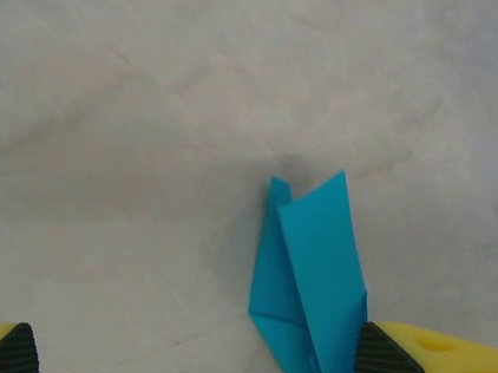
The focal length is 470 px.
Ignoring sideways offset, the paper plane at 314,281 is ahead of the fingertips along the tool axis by 17.8 cm.
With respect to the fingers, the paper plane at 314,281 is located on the right.
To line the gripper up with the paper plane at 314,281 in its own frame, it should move 8.2 cm right and 12.9 cm down.
